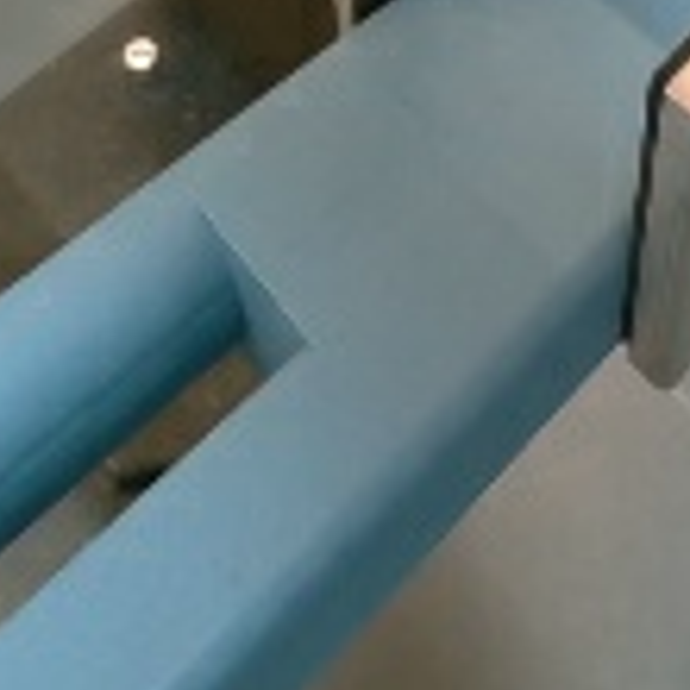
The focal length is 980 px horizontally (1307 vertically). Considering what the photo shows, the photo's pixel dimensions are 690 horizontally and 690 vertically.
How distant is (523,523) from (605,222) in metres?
0.136

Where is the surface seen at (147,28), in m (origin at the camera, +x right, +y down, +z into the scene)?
(-0.061, -0.075, 0.320)

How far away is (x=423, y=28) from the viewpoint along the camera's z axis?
0.146 metres

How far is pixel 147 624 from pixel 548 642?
0.154m

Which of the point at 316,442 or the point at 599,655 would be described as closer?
the point at 316,442

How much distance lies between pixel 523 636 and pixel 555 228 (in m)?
0.133

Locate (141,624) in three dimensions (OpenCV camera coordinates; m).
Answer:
(-0.021, 0.022, 0.107)

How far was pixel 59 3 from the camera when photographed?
1.105ft

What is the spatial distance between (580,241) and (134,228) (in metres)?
0.059

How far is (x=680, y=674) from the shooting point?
23.4 cm

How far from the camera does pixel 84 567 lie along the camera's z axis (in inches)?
4.37

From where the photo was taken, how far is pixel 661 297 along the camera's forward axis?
0.124 metres

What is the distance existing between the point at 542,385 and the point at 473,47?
0.138 ft

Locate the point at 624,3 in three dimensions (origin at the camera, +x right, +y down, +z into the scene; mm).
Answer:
(43, -39, 145)

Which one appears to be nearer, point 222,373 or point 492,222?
point 492,222

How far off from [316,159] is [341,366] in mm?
27

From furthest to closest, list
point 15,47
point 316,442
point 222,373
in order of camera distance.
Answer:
1. point 15,47
2. point 222,373
3. point 316,442

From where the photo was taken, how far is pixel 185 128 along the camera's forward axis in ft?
0.995

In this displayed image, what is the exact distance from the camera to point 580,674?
23.6 cm

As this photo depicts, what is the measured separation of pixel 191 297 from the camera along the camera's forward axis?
0.134 m

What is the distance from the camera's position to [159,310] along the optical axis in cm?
13.3

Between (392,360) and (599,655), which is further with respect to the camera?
(599,655)

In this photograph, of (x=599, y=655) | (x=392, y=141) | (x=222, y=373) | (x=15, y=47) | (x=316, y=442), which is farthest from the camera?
(x=15, y=47)
